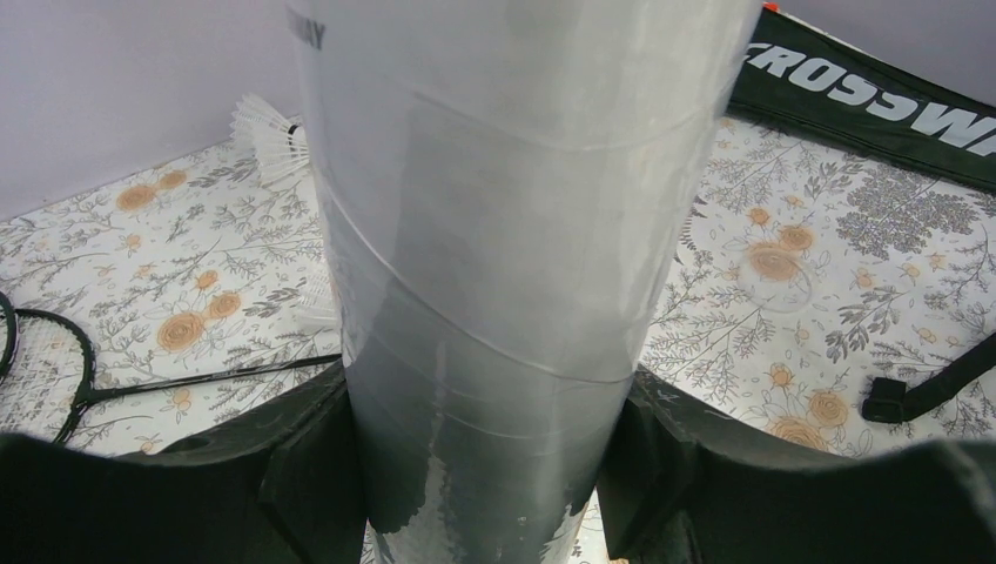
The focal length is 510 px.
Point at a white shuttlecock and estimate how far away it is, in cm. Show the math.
Position in the image: (264, 132)
Endpoints: (243, 96), (294, 172)
Apparent size = √((294 − 243)² + (172 − 96)²) = 92 px
Real size ≈ 9.8 cm
Depth = focal length × real size ÷ apparent size = 510 × 9.8 ÷ 92 = 54.3 cm
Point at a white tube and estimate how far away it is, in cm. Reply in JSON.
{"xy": [510, 116], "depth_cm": 5.6}
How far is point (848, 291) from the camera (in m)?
0.44
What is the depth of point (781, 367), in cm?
40.1
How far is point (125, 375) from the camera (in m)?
0.42
